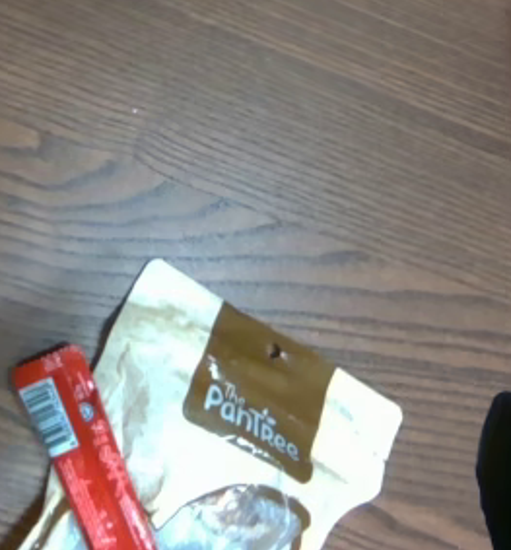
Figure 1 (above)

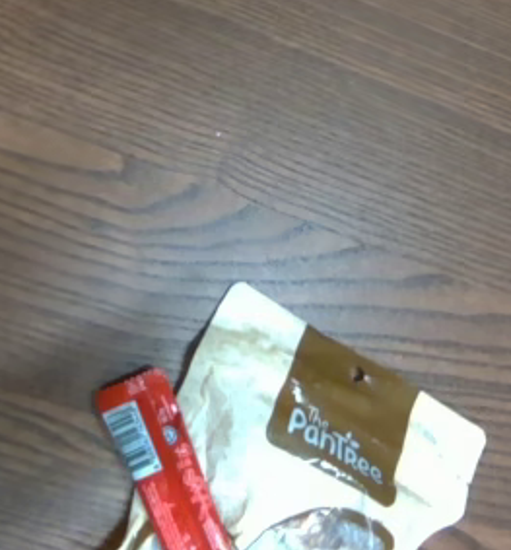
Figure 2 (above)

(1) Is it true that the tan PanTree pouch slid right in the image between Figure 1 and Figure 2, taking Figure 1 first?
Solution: yes
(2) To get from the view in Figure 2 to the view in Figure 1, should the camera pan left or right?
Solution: right
